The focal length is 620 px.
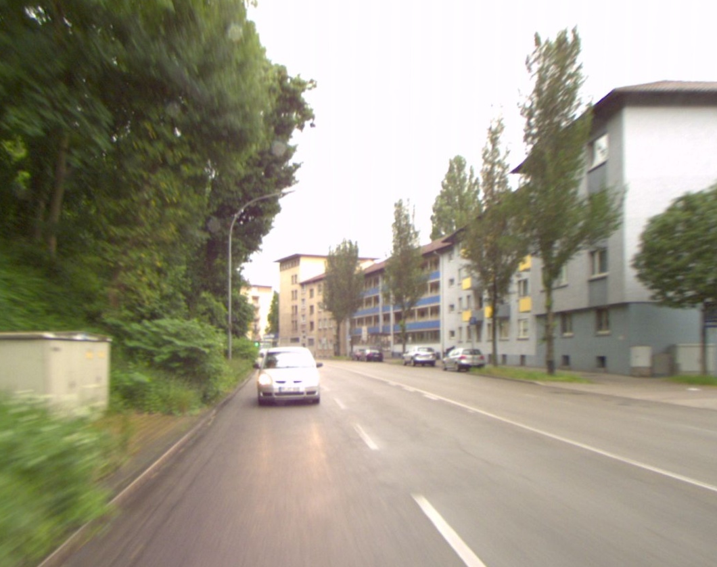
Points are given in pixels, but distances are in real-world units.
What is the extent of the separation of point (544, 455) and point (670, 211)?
19126 mm

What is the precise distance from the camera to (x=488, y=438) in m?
9.76

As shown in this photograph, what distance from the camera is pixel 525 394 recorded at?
17.8 metres

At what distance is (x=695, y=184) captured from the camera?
2932 centimetres

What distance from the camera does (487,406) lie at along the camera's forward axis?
14.2 m

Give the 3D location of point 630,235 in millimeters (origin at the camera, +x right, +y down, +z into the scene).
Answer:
(11786, -1947, 28813)

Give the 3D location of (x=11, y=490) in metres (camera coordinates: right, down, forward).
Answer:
(-2.73, 1.62, 4.45)

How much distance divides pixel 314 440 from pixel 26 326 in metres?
8.02

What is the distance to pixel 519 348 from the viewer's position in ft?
146

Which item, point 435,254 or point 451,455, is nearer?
point 451,455

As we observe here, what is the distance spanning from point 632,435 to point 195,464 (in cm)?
688

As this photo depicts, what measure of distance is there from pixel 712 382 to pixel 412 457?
18235 millimetres

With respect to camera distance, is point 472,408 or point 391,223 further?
point 391,223

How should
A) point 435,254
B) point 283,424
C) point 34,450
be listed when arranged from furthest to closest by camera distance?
point 435,254 → point 283,424 → point 34,450

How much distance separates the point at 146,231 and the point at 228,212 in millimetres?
19126

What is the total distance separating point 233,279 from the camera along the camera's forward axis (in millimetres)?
30335

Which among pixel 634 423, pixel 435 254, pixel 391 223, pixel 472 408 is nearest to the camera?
pixel 634 423

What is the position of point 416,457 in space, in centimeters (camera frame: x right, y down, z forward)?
(77, 240, 837)

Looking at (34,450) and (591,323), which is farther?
(591,323)

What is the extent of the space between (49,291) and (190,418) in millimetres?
7213

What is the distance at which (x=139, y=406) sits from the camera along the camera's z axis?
1259 cm

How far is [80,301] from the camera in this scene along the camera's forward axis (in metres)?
19.6

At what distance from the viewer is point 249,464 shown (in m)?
8.53
